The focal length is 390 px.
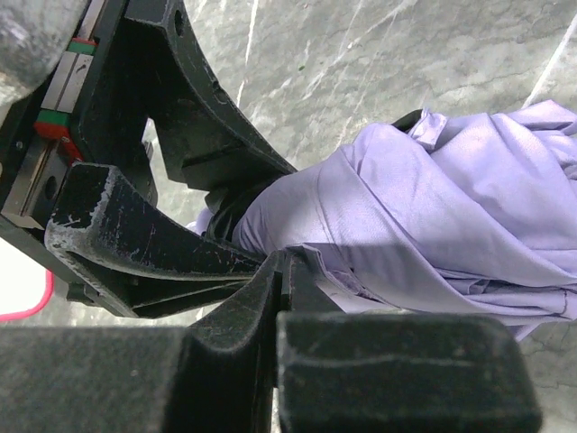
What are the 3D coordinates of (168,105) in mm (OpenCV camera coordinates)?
(-45, -41, 147)

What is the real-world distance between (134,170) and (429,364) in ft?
0.449

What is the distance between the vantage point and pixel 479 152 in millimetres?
102

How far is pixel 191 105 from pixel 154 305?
0.278ft

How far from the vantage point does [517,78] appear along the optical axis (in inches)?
6.06

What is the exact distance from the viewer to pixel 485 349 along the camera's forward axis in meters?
0.032

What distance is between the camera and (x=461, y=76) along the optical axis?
16.9 centimetres

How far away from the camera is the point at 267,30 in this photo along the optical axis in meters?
0.257

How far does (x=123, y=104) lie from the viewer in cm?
12.5

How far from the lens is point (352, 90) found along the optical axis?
20.6 centimetres

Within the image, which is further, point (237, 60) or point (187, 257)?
point (237, 60)

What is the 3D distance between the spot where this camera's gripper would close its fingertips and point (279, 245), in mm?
8

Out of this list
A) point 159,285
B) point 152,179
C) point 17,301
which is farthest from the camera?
point 17,301

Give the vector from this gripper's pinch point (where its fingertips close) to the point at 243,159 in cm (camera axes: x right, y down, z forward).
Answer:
(-1.9, -4.3, 2.2)

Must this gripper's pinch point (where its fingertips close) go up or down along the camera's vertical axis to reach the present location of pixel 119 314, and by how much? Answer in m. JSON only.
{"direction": "down", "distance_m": 0.023}

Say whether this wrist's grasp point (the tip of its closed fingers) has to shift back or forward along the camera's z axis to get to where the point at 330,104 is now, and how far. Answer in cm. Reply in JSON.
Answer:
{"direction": "forward", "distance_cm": 6.5}

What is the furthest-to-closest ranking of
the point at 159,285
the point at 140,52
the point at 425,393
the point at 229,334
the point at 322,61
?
1. the point at 322,61
2. the point at 159,285
3. the point at 140,52
4. the point at 229,334
5. the point at 425,393

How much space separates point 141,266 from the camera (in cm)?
10.9

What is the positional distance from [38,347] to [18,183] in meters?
0.078

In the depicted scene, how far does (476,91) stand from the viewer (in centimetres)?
16.4

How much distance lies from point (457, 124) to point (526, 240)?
3.8cm

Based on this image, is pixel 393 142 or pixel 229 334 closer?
pixel 229 334

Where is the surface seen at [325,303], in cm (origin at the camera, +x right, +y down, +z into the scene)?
(0.9, 2.1, 9.4)

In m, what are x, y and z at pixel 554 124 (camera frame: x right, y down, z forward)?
(0.075, -0.026, 0.107)

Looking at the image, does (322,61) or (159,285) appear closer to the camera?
(159,285)

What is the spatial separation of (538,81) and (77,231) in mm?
167

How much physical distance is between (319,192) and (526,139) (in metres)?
0.063
